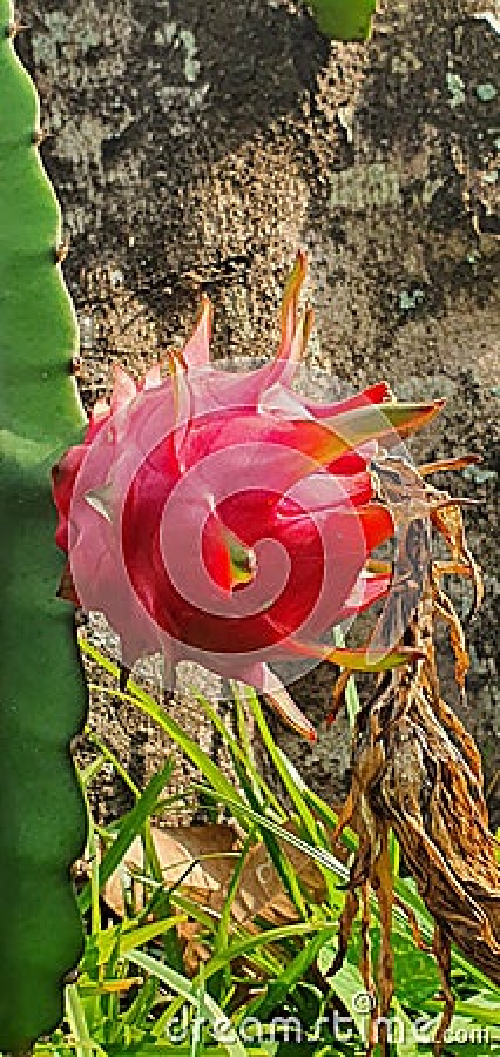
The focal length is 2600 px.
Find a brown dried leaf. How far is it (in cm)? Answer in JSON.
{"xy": [212, 872], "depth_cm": 91.0}
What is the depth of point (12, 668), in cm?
60.8
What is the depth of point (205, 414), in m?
0.561
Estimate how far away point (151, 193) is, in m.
0.920
